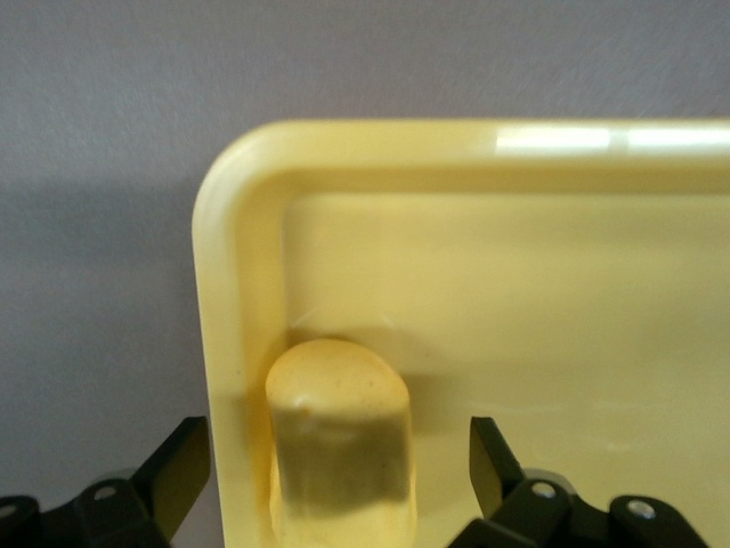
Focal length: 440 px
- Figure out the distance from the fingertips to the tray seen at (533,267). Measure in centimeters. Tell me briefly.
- About 9.9 centimeters straight-line.
